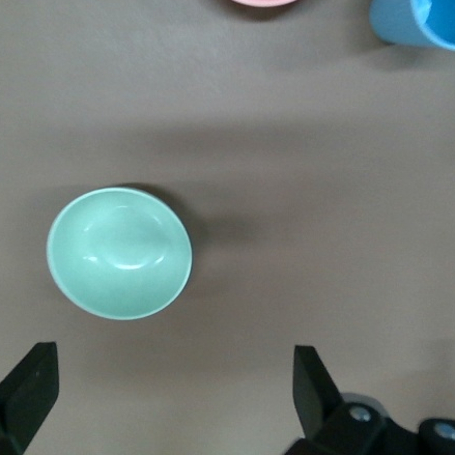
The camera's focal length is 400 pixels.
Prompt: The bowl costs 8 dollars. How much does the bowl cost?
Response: The bowl costs 8 dollars.

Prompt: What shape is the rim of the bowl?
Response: Round, like a circle

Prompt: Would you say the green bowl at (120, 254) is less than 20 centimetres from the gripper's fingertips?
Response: no

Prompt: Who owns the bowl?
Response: I can't tell who owns the bowl from a photo.

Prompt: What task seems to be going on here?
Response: A gripper seems to be approaching a bowl, perhaps to pick it up.

